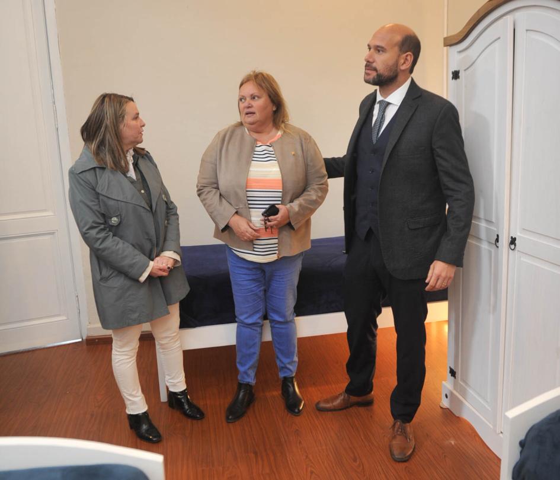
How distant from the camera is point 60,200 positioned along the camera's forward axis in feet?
11.6

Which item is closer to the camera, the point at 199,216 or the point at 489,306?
the point at 489,306

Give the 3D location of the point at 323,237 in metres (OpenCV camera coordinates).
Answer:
(0.31, -0.01, 3.93)

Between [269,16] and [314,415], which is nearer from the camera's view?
[314,415]

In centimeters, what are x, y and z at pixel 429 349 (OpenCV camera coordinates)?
(89, 66, 333)

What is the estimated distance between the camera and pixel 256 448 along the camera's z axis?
2391 mm

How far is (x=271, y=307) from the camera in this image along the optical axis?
2646mm

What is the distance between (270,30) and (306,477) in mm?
2750

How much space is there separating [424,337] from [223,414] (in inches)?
41.5

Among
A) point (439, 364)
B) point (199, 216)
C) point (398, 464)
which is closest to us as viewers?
point (398, 464)

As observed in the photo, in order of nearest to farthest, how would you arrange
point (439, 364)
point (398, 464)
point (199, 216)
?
point (398, 464) < point (439, 364) < point (199, 216)

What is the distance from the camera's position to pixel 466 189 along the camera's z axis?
2076 mm

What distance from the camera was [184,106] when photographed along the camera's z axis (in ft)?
12.0

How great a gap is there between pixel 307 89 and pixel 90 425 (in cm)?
250

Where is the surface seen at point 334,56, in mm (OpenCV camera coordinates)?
(374, -1257, 3809)

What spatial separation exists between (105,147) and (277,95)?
2.49 ft

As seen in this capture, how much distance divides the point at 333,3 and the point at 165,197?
204 centimetres

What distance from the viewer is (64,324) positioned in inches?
145

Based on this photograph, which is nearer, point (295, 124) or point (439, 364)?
point (439, 364)

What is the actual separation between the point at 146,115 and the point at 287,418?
213 centimetres

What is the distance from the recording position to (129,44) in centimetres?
347

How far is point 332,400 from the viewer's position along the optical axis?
267 cm

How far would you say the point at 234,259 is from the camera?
255 cm
